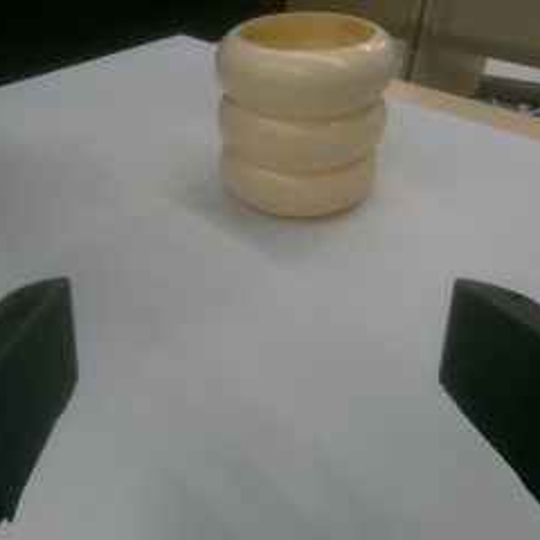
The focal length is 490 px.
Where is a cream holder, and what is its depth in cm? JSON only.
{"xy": [304, 61], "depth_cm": 24.6}
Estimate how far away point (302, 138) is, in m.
0.267
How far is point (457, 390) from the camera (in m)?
0.093
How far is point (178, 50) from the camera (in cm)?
56.6
